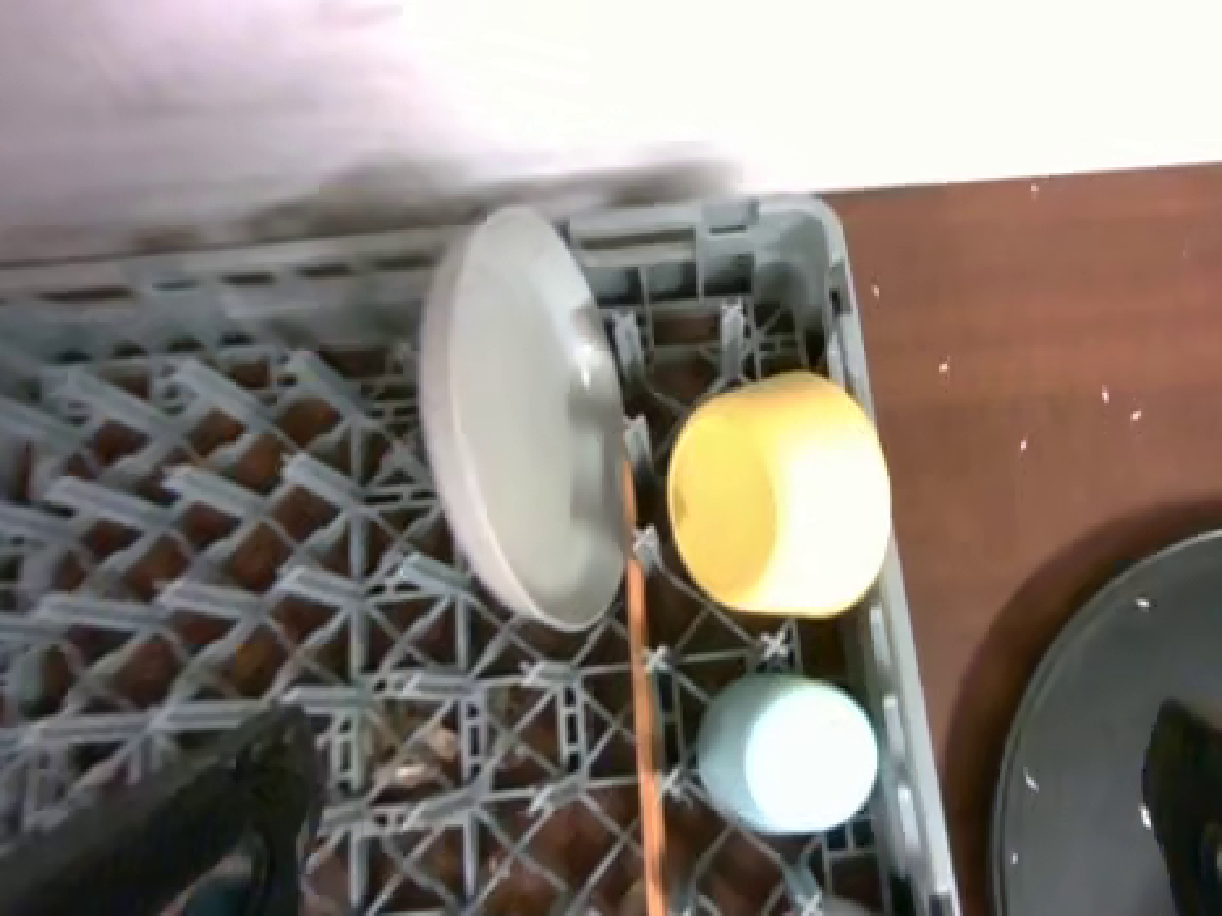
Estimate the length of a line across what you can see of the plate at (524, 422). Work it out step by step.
Physical span ≈ 17.2 cm
Opposite edges: (484, 223), (565, 629)
Apparent span = √((565 - 484)² + (629 - 223)²) = 414 px
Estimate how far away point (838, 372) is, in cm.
41.2
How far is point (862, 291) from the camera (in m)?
0.53
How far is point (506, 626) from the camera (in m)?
0.45
